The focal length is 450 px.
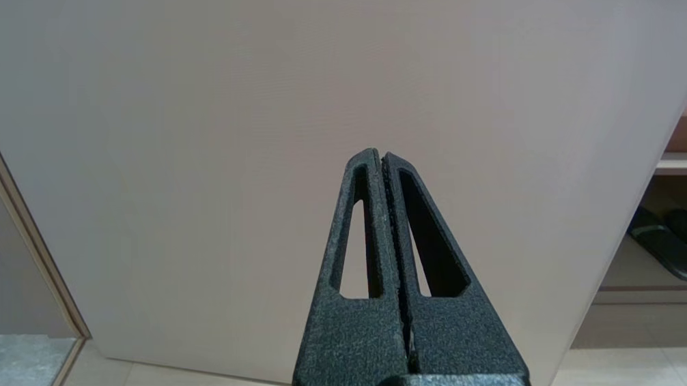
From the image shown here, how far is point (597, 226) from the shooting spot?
2.053 feet

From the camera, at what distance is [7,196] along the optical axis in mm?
752

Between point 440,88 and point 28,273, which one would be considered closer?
point 440,88

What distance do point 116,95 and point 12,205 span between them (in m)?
0.350

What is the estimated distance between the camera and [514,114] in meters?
0.545

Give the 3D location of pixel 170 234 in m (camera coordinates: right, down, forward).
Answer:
(-0.290, 0.069, 0.744)

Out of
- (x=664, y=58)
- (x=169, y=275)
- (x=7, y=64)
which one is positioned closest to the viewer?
(x=664, y=58)

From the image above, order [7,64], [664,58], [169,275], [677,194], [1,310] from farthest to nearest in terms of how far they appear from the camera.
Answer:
[677,194] > [1,310] > [169,275] > [7,64] > [664,58]

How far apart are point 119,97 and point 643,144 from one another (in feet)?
2.209

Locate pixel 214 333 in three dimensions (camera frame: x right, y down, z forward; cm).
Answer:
(-25.8, 28.1, 89.5)

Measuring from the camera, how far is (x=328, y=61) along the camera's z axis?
0.535m

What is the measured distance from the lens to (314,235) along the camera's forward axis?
0.706 m

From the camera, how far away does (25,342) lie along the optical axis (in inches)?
40.42

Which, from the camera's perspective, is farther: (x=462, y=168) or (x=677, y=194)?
(x=677, y=194)

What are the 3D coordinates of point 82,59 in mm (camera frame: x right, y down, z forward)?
(-339, -173, 571)

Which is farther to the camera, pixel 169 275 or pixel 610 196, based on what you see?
pixel 169 275

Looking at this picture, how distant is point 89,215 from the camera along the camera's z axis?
741mm

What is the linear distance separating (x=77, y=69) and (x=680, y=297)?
4.603 ft

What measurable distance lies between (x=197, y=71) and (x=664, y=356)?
46.15 inches

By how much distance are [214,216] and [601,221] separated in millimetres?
566

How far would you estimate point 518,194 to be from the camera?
612mm

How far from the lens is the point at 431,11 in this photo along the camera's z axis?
0.487 m

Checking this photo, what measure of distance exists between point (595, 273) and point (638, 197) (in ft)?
0.468
